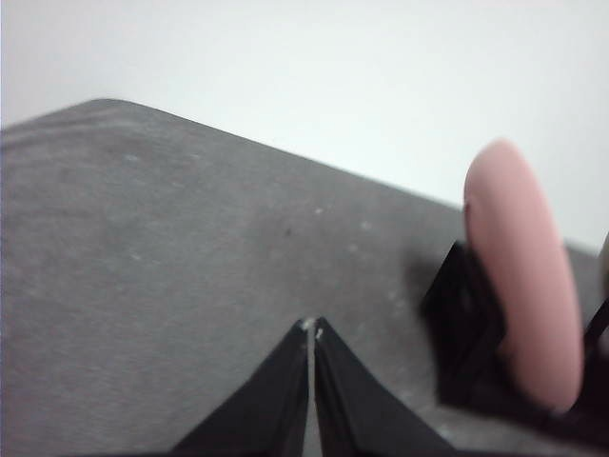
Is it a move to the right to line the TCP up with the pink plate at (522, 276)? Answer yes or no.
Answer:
Yes
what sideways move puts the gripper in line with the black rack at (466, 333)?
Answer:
Right: 11.6 centimeters
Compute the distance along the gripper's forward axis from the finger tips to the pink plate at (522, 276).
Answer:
12.6 centimeters
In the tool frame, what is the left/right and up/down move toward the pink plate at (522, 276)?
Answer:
Right: 12.4 centimeters, then down: 4.5 centimeters
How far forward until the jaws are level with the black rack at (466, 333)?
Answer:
17.4 centimeters
